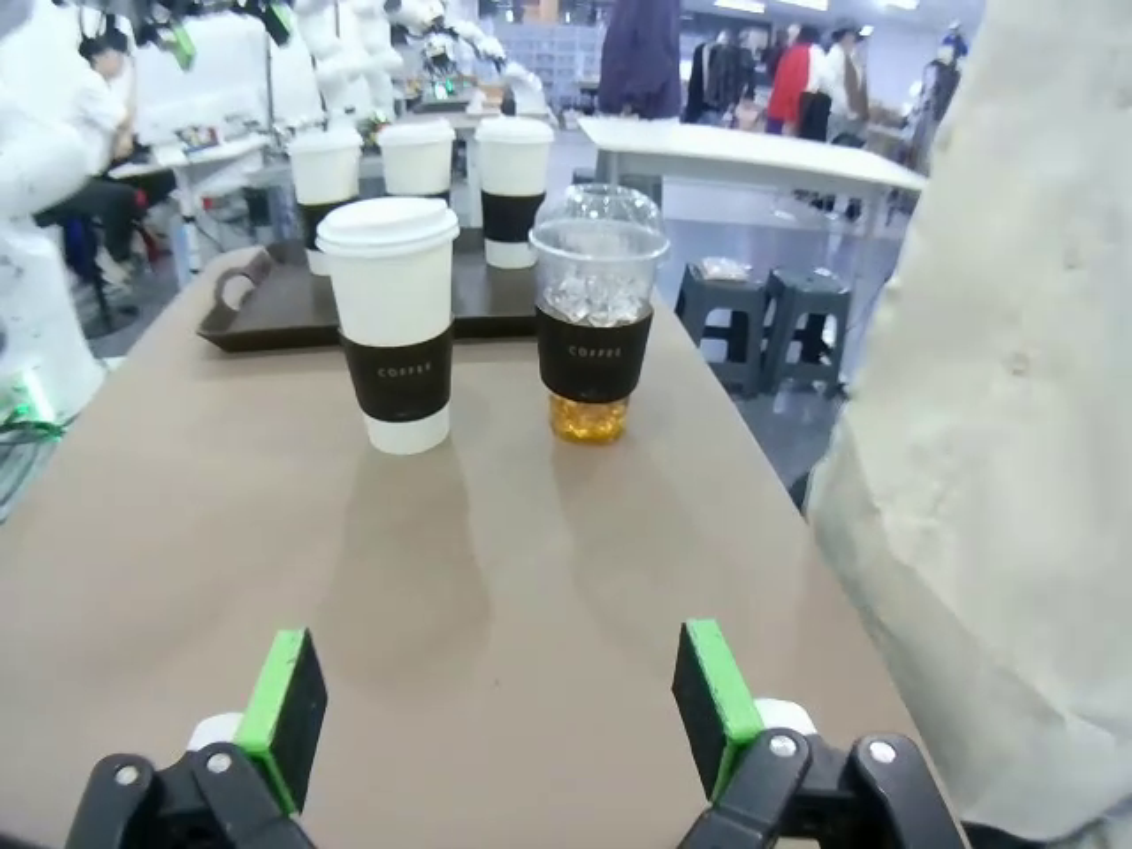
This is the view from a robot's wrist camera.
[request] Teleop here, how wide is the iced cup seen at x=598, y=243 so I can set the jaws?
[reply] Approximately 0.075 m
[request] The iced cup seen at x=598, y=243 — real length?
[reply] Approximately 0.180 m
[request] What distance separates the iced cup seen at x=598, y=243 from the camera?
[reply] Approximately 0.379 m
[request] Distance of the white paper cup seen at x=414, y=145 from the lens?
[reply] Approximately 0.633 m
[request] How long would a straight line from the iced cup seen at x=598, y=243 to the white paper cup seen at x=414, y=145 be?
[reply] Approximately 0.371 m
